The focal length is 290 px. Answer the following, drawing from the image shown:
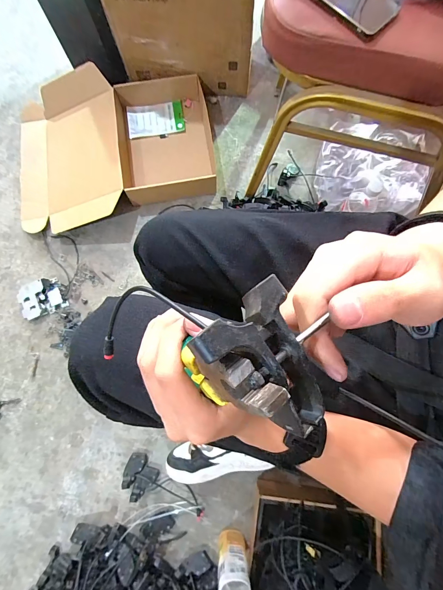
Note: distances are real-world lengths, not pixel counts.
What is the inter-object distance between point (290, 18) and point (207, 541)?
1066 mm

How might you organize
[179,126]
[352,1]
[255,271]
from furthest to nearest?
[179,126] → [352,1] → [255,271]

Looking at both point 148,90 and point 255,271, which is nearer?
point 255,271

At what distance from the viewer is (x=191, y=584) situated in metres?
0.652

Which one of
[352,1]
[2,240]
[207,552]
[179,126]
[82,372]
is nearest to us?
[82,372]

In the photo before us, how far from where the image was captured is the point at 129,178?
2.697 feet

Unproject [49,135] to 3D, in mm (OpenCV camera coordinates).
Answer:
(-540, -502, 911)

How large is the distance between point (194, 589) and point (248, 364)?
2.723 feet

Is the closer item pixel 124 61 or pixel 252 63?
pixel 124 61

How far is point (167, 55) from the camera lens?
32.72 inches

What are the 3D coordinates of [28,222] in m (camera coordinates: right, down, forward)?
(-0.569, -0.213, 0.854)

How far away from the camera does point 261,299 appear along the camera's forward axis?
0.125 m

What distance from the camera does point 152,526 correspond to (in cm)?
68.3

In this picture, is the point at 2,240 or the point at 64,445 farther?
the point at 2,240

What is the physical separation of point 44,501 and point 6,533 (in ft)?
0.353

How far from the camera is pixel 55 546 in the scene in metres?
0.692

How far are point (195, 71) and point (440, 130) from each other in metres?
0.705

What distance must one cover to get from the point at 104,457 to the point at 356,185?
41.04 inches

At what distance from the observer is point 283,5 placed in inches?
17.53

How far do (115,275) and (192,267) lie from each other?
464mm

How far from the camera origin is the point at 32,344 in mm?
788

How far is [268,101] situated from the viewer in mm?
1000

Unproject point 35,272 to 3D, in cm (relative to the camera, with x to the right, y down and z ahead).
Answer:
(-53.2, -6.4, 83.1)
